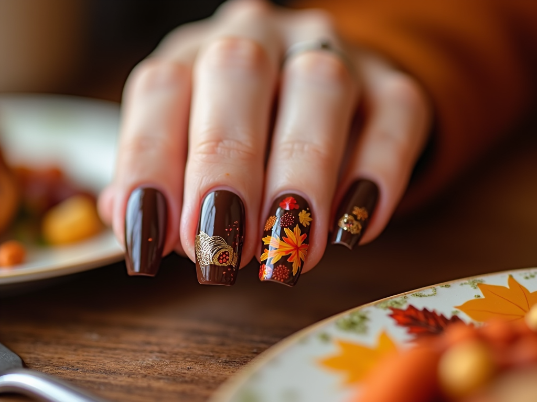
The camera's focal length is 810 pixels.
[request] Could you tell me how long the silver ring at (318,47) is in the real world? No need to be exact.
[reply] about 20 mm
